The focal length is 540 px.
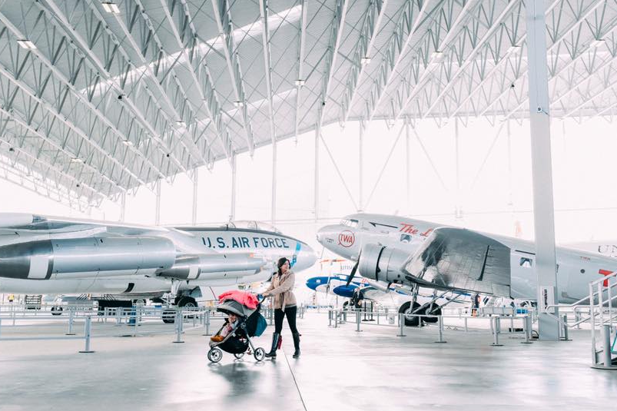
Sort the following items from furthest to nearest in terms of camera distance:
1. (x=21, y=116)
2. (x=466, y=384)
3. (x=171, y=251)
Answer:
(x=21, y=116), (x=171, y=251), (x=466, y=384)

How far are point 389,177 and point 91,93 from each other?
1829 cm

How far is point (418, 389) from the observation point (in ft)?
17.1

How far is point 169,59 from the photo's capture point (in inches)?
941

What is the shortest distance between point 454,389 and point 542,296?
6.76m

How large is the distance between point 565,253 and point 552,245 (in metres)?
4.23

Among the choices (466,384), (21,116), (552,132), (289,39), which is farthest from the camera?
(552,132)

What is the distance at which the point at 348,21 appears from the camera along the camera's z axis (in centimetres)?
2293

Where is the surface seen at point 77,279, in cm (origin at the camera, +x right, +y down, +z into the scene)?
(-571, 183, 1362)

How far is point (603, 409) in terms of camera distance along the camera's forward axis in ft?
14.0

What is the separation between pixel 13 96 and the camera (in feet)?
80.2

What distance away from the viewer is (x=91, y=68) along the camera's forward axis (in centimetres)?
2244

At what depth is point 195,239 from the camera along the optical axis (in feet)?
56.4

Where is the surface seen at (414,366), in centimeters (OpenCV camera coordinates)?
(140, 212, 714)

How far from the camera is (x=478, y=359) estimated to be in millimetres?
8098

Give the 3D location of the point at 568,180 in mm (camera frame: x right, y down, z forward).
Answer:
(15594, -1524, 32304)

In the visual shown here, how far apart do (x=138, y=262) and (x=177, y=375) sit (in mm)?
8253

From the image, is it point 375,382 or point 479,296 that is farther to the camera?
point 479,296

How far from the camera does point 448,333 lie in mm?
14707

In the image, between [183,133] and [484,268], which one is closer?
[484,268]

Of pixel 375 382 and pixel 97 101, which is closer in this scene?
pixel 375 382

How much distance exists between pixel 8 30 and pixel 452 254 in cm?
1724

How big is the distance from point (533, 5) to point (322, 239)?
381 inches
